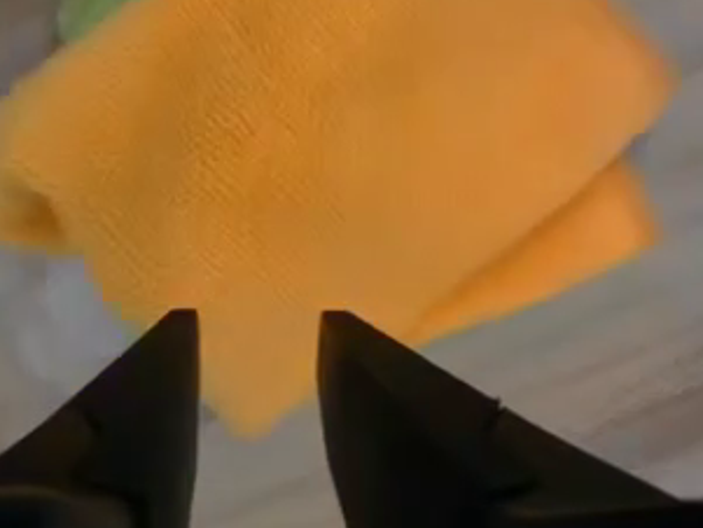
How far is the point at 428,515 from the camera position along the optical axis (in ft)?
0.247

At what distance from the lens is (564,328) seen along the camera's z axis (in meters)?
0.294

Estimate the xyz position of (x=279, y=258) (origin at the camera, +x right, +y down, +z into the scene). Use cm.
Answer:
(-1.8, -0.1, 18.0)

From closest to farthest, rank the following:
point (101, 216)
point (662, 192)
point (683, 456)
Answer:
1. point (101, 216)
2. point (662, 192)
3. point (683, 456)

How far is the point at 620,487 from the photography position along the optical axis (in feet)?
0.222

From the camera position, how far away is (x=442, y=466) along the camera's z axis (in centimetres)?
7.1

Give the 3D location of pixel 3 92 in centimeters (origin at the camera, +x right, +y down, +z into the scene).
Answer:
(-10.5, -5.2, 21.2)

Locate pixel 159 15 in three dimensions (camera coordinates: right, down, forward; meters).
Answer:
(-0.037, -0.049, 0.142)

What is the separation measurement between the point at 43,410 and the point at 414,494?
7.89 inches

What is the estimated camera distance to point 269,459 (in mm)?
274

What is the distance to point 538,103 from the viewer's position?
0.197m

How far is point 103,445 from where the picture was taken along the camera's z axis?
6.4 centimetres

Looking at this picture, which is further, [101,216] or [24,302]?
[24,302]

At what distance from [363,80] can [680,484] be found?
23.7cm

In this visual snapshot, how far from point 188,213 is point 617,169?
0.390ft

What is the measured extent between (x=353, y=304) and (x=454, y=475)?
12.5 cm

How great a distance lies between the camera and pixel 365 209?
18.6 centimetres

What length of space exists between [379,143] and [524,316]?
0.420 feet

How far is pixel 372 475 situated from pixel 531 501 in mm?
30

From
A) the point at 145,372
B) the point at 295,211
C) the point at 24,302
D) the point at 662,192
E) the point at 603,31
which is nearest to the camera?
the point at 145,372

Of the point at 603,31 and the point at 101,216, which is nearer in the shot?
the point at 101,216

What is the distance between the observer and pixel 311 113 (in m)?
0.170

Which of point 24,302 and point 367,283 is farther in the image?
point 24,302
